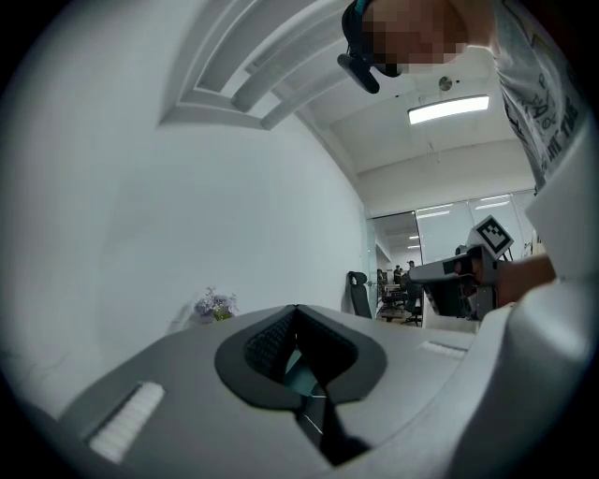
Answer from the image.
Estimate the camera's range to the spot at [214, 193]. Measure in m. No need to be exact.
0.52 meters
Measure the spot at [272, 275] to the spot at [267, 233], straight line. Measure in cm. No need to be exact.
22 centimeters
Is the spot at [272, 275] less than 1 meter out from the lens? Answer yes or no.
yes
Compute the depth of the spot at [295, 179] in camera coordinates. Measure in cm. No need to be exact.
96 centimeters
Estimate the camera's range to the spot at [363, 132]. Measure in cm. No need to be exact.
205 centimeters
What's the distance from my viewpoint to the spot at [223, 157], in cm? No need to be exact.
56 centimeters
